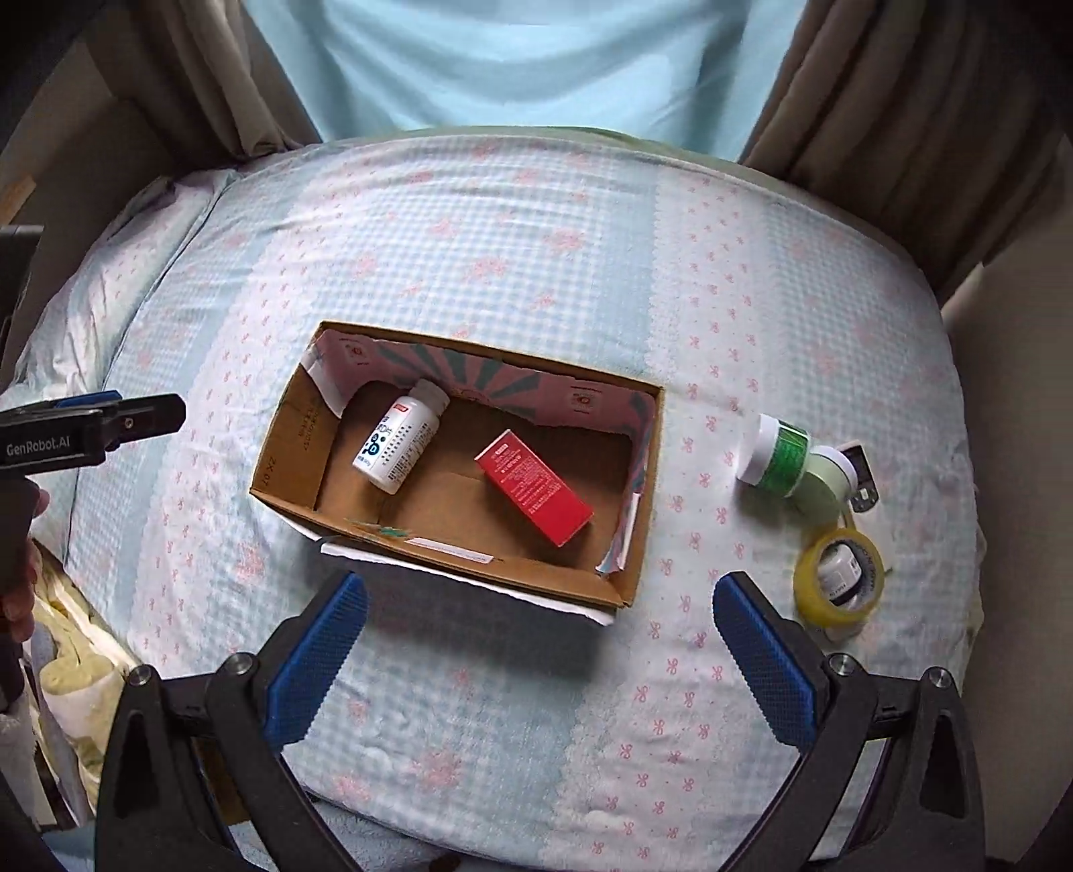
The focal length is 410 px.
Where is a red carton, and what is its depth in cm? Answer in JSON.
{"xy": [536, 485], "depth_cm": 31.9}
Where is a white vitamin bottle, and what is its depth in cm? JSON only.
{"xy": [398, 442], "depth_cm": 33.0}
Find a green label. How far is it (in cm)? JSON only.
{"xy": [781, 455], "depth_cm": 31.6}
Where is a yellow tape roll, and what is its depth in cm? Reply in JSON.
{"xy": [837, 576], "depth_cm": 30.1}
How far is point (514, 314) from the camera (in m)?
0.433
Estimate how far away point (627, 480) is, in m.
0.352
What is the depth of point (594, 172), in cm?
52.8
